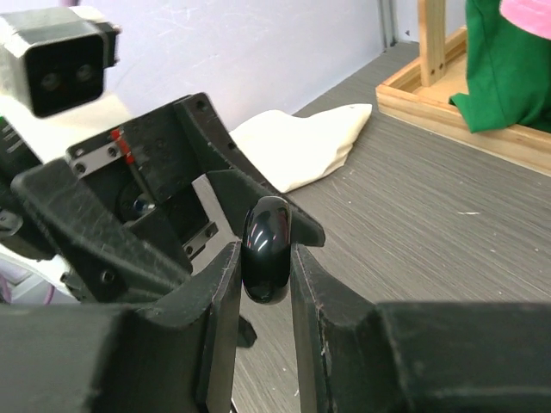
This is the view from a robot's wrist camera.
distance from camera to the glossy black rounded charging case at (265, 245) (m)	0.134
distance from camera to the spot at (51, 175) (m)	0.144
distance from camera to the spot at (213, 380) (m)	0.076
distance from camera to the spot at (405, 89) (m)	0.622
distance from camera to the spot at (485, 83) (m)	0.418
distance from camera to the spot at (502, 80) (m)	0.406
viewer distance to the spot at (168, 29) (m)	0.595
